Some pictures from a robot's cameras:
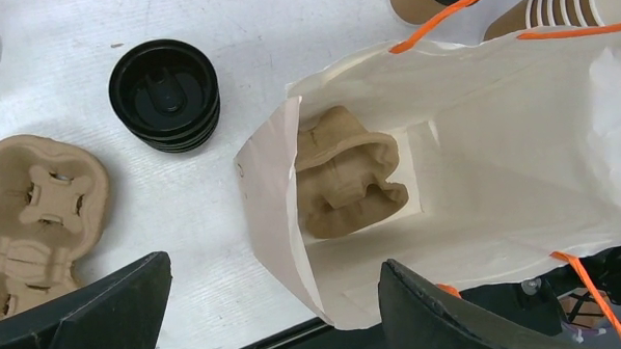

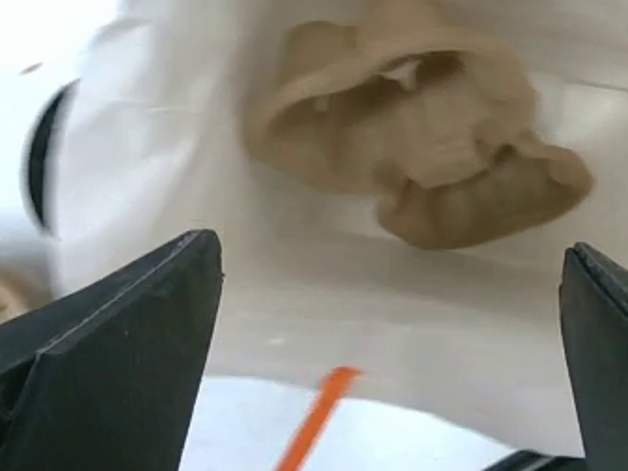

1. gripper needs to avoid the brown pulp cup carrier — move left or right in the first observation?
Right.
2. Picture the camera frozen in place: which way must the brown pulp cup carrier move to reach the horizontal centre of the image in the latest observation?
Left.
